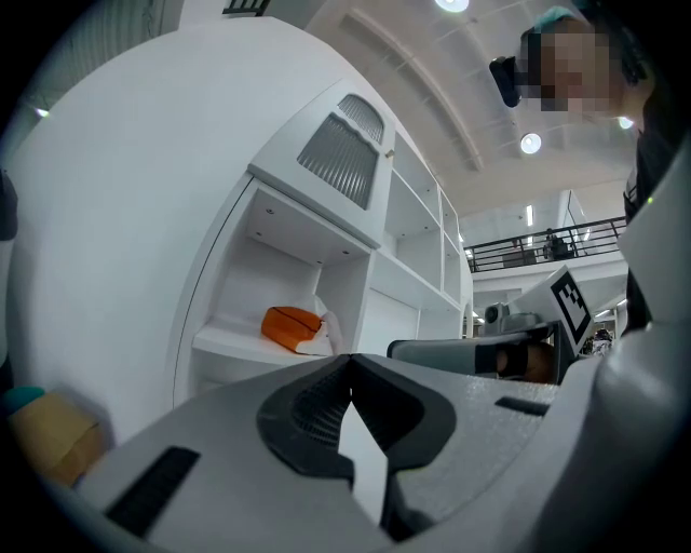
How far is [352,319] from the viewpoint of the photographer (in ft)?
1.080

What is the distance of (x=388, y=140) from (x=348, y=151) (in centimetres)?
25.1

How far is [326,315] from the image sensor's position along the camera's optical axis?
0.306 meters

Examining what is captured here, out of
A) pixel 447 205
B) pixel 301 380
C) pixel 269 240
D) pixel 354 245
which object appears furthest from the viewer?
pixel 447 205

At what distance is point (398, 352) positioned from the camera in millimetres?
107

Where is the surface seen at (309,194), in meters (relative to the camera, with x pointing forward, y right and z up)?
(0.258, -0.064, 0.137)

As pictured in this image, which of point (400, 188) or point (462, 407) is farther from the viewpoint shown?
point (400, 188)

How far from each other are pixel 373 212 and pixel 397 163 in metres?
0.588

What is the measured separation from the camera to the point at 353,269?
394 mm

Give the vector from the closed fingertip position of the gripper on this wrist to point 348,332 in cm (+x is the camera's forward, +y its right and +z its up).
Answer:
(21.1, -0.5, -6.3)

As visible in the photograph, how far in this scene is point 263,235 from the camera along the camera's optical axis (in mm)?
385

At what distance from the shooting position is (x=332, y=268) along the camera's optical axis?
478mm

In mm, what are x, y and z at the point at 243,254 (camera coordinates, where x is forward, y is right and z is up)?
(403, -284, 57)

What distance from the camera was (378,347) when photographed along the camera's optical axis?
0.689 meters

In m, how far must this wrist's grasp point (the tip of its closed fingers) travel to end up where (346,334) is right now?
0.225

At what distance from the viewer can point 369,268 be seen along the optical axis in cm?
35.6

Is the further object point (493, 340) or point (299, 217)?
point (299, 217)

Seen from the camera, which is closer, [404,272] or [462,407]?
[462,407]

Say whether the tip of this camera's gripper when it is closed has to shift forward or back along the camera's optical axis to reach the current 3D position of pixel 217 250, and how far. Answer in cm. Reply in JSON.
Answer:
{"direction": "forward", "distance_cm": 7.2}

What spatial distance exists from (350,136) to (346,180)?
17.4 cm

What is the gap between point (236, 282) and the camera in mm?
389

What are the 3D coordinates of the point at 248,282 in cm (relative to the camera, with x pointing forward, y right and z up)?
(40.9, -26.9, -2.0)

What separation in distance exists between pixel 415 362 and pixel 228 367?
0.475 metres

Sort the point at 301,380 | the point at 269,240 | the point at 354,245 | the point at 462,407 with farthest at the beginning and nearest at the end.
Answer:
the point at 269,240 > the point at 354,245 > the point at 301,380 > the point at 462,407

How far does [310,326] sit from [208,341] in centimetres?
16.5

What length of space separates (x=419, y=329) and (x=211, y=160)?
3.923ft

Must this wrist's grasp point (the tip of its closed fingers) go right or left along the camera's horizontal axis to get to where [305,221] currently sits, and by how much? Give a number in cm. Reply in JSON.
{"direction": "left", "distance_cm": 8.6}
